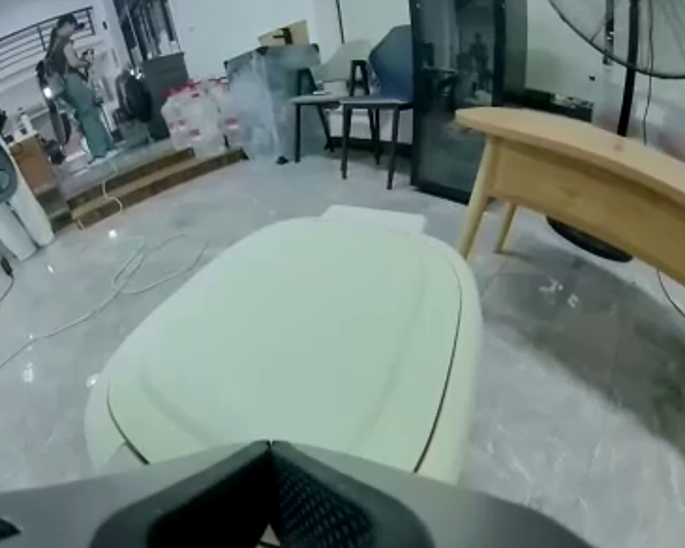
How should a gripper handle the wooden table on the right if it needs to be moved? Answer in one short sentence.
Grip it firmly by a solid edge or leg and move it slowly so it doesn't tip.

Give the depth of point 303,314 relative to the camera.
0.150 meters

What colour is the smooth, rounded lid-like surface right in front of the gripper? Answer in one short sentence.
It is a pale, slightly greenish white.

Out of the spot at 308,344 and point 139,297, which is closer in?
the spot at 308,344

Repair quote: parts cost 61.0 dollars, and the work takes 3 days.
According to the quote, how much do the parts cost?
61.0 dollars

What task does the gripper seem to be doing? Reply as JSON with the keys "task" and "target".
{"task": "approaching or reaching for an object", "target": "pale object with a rounded lid-like top"}

What is the true 3D distance from point 303,314 to point 254,167?
2.087 meters

